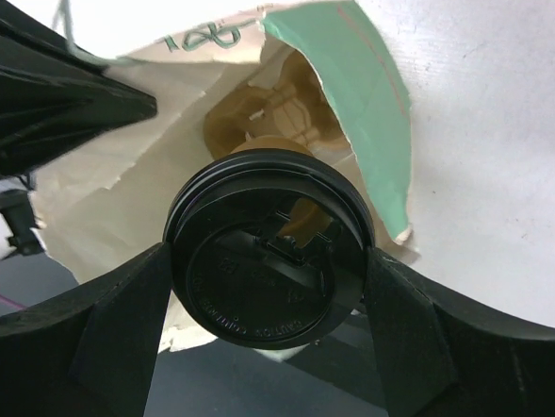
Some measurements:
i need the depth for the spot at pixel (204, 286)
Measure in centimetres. 14.9 cm
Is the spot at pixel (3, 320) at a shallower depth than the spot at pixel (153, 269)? Yes
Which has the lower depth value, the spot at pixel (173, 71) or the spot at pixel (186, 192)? The spot at pixel (186, 192)
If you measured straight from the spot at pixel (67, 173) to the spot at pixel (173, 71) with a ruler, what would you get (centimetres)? 10.1 cm
